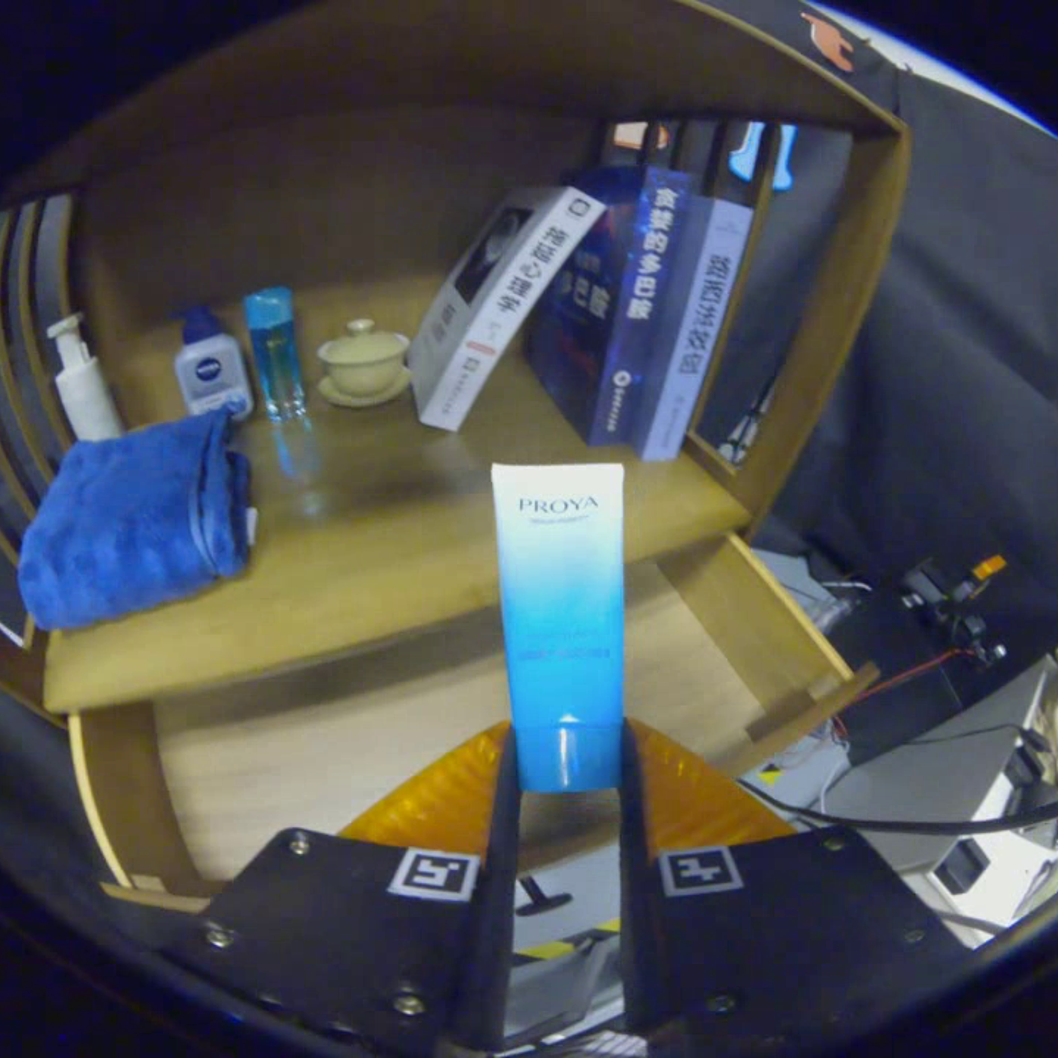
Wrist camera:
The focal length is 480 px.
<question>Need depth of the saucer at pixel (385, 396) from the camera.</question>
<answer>15.1 in</answer>
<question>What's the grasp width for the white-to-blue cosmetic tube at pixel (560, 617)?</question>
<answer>1.4 in</answer>
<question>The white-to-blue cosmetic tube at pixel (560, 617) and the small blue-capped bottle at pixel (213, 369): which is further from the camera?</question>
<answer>the small blue-capped bottle</answer>
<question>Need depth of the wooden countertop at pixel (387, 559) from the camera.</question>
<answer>10.8 in</answer>
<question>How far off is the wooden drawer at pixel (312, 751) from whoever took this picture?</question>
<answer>10.7 in</answer>
